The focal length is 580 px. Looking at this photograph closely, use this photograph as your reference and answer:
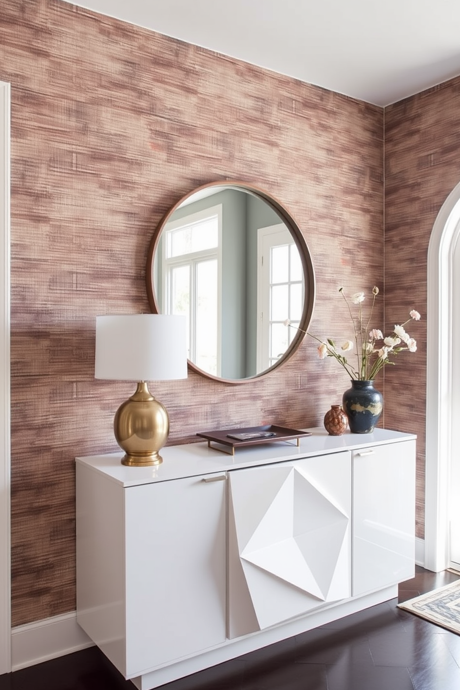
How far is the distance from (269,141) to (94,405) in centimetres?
159

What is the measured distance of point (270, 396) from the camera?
2955 millimetres

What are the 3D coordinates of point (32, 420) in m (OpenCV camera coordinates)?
(-0.77, 0.30, 2.28)

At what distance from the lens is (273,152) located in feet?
9.73

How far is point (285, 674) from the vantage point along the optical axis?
7.18 ft

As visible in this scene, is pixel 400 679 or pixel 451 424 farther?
pixel 451 424

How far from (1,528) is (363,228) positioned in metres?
2.43

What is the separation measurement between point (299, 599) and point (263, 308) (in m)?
1.35

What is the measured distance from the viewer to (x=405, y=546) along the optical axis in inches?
110

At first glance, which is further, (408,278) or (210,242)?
(408,278)

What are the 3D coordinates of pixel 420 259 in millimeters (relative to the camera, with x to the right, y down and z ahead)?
(1063, -474, 3230)

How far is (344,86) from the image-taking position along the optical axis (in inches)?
124

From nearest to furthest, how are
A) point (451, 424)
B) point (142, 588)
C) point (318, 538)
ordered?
point (142, 588) < point (318, 538) < point (451, 424)

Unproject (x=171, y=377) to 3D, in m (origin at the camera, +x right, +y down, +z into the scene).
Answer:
(-0.22, 0.12, 2.14)

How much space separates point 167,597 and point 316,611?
782 millimetres

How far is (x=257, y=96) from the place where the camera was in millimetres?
2909

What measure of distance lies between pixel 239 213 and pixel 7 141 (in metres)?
1.10

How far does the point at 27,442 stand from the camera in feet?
7.45

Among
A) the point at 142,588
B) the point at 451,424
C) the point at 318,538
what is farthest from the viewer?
the point at 451,424

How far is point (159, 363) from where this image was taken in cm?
211

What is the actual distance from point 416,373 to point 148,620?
1979 mm

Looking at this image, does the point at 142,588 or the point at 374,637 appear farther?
the point at 374,637

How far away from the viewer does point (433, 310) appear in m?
3.14
